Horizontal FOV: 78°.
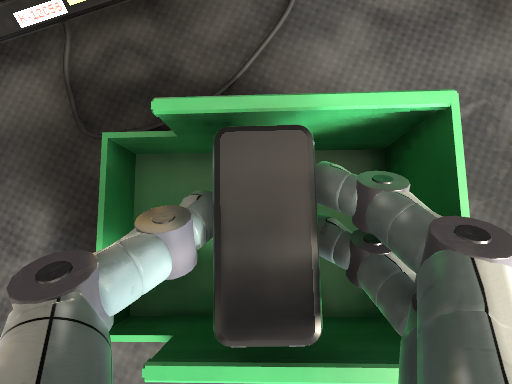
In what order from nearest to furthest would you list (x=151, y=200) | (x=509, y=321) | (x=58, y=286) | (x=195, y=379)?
(x=509, y=321), (x=58, y=286), (x=195, y=379), (x=151, y=200)

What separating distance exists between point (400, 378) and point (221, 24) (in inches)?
8.47

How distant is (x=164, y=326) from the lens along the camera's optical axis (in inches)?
6.54

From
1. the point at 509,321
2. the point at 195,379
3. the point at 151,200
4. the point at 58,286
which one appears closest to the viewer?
the point at 509,321

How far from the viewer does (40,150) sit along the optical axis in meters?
0.207

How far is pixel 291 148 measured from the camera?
0.358 feet

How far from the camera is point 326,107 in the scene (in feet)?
0.407

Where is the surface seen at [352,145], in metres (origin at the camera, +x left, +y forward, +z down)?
(-0.056, 0.184, -0.027)

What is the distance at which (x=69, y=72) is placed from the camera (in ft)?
0.693

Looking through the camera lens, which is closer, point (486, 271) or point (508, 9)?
point (486, 271)

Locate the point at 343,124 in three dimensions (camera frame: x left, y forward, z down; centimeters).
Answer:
(-4.1, 14.8, -3.1)

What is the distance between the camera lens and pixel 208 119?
0.458ft

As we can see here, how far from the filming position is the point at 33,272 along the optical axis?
0.262ft

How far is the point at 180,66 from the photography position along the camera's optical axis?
209 mm

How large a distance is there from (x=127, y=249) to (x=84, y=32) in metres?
0.194

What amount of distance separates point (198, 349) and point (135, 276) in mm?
62

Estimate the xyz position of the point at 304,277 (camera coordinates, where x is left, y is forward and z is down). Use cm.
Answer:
(-1.6, 10.3, 2.8)

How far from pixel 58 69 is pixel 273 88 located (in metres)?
0.145

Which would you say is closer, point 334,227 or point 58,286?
point 58,286

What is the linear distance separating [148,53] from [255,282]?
0.178 metres

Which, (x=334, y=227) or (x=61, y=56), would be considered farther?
(x=61, y=56)

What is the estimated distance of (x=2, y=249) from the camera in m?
0.200

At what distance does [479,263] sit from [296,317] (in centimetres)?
5.6
